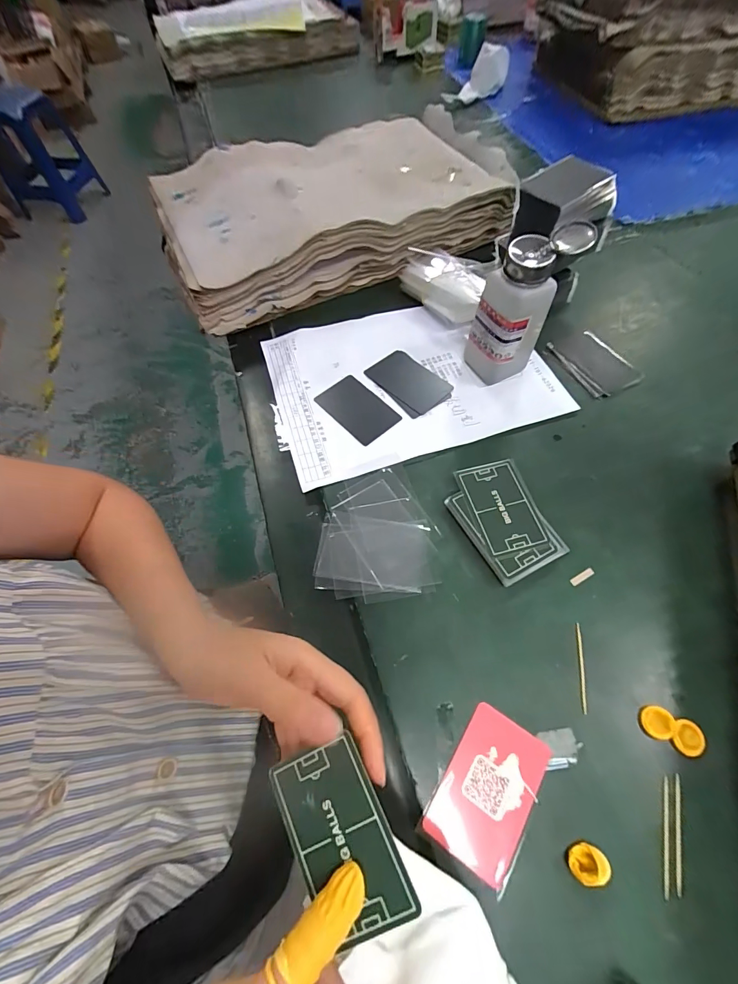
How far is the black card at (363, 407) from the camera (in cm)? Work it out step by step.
Endpoints: (332, 385), (385, 433)
Actual span ≈ 7.5 cm
Span in the image = sqrt((385 - 332)^2 + (433 - 385)^2) = 72 px
Focal length ≈ 390 px
Distance = focal length * actual span / span in the image = 390 * 7.5 / 72 = 40.6 cm
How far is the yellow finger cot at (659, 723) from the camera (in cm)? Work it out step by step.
Endpoints: (638, 721), (676, 721)
Actual span ≈ 2.6 cm
Span in the image = 676 - 638 = 38 px
Distance = focal length * actual span / span in the image = 390 * 2.6 / 38 = 26.7 cm
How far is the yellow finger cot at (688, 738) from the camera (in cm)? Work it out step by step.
Endpoints: (688, 719), (688, 758)
Actual span ≈ 2.6 cm
Span in the image = 758 - 719 = 39 px
Distance = focal length * actual span / span in the image = 390 * 2.6 / 39 = 26.0 cm
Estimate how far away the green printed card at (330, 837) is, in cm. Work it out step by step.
Endpoints: (305, 753), (378, 936)
Actual span ≈ 10.2 cm
Span in the image = sqrt((378 - 305)^2 + (936 - 753)^2) = 197 px
Distance = focal length * actual span / span in the image = 390 * 10.2 / 197 = 20.2 cm
